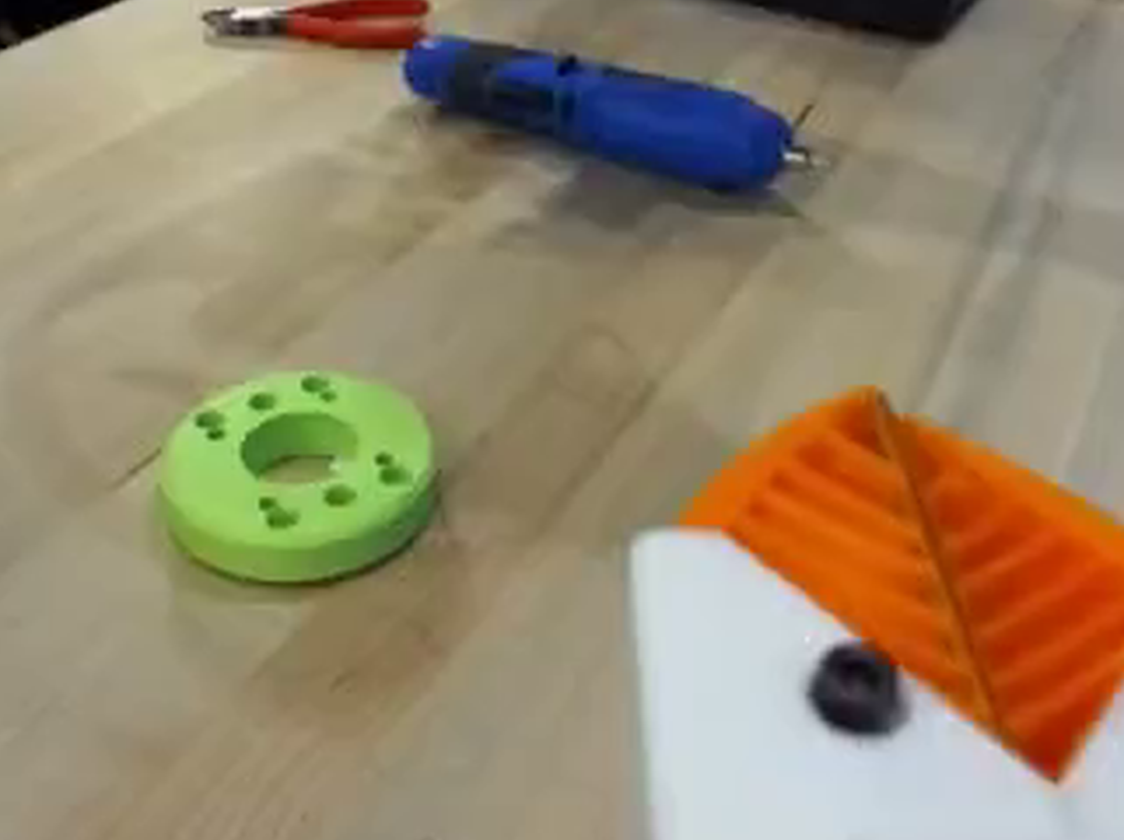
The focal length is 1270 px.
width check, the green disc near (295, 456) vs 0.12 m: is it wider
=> no
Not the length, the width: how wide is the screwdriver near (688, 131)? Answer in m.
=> 0.041 m
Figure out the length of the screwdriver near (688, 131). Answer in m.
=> 0.211 m
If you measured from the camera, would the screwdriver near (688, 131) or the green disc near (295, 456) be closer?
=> the green disc
